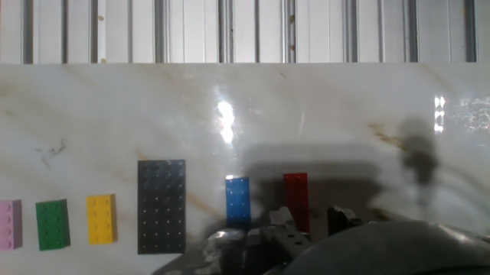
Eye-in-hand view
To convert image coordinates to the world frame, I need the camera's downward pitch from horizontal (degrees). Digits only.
86
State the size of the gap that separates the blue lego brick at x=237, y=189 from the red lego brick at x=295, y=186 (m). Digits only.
0.024
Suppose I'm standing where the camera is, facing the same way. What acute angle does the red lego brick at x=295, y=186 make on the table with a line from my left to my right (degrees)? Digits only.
86
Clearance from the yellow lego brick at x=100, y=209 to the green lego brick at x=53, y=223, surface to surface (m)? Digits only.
0.014
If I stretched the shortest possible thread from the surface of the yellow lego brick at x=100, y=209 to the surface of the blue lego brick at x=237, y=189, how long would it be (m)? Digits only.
0.074
